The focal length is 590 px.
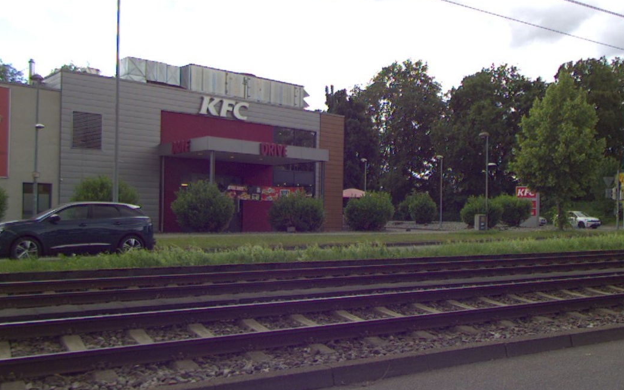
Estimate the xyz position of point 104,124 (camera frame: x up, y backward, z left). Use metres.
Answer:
(3.52, -30.51, 10.76)

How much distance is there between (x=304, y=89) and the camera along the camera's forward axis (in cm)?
4182

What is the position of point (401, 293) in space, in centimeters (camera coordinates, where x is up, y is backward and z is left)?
(-135, -835, -127)

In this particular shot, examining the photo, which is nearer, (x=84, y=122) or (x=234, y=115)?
(x=84, y=122)

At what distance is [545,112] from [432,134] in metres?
33.6

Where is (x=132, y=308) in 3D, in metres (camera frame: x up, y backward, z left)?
(-1.34, -7.18, 2.21)

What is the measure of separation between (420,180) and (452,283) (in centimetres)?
6752

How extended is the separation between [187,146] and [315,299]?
2356cm

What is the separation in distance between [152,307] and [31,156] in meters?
24.1

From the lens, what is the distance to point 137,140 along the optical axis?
31638 millimetres

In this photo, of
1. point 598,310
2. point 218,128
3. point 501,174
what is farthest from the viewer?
point 501,174

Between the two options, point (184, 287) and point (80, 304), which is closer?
point (80, 304)

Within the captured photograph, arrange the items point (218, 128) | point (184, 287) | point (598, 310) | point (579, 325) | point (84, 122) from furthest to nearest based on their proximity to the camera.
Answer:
point (218, 128), point (84, 122), point (184, 287), point (598, 310), point (579, 325)

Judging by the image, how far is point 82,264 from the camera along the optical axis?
34.6 feet

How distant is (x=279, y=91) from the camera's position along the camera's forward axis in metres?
40.0

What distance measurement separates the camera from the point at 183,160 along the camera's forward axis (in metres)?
33.6

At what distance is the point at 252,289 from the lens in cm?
836

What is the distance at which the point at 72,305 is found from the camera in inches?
274

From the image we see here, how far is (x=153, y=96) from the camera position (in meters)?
32.3

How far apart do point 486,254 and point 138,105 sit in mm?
22263

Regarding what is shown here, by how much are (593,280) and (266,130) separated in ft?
93.3

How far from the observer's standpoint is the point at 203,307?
22.4ft

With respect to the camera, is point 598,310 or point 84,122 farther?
point 84,122
